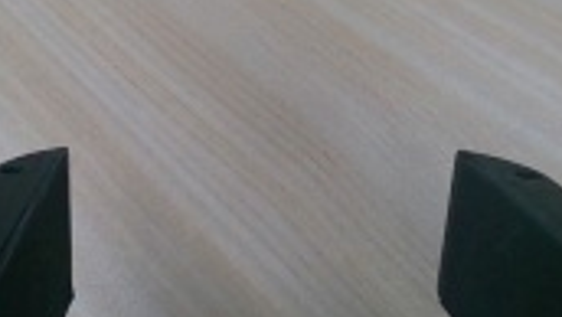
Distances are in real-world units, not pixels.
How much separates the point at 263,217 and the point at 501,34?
62 mm

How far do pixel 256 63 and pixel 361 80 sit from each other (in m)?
0.022

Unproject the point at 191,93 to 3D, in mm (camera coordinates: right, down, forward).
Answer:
(-19, -14, 146)

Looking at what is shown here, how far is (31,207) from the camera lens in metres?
0.077

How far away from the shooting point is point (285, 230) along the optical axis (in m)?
0.133

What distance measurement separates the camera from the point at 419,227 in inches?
5.24

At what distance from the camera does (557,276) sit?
75 mm

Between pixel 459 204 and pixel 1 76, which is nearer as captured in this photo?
pixel 459 204

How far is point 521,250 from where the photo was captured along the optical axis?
0.081m

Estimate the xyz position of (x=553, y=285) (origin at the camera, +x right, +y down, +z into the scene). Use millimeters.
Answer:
(27, 13, 76)

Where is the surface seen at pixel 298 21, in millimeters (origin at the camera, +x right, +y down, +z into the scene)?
(3, -29, 153)

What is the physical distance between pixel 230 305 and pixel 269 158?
30 millimetres

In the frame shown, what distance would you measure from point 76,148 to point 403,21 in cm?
7.3

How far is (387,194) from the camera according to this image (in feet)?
0.446

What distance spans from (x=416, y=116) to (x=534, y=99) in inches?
0.88

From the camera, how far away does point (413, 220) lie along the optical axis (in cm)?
13.4

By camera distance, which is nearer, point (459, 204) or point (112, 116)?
point (459, 204)

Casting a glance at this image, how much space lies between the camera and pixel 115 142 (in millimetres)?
141

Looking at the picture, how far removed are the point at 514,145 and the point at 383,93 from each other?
2.6 cm

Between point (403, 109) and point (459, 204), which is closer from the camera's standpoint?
point (459, 204)

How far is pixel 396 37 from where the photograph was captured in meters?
0.150
